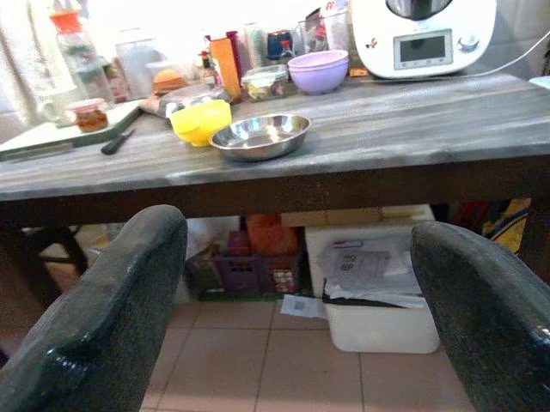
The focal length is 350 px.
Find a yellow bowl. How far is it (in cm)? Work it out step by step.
Position in the image: (195, 124)
Endpoints: (175, 132), (230, 117)
Apparent span = sqrt((230 - 175)**2 + (132 - 117)**2) = 57 px
True span ~ 9.5 cm
Distance from the camera = focal length * true span / apparent span = 350 * 9.5 / 57 = 58.3 cm
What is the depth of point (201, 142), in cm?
60.1
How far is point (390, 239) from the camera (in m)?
1.015
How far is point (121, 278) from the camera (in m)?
0.065
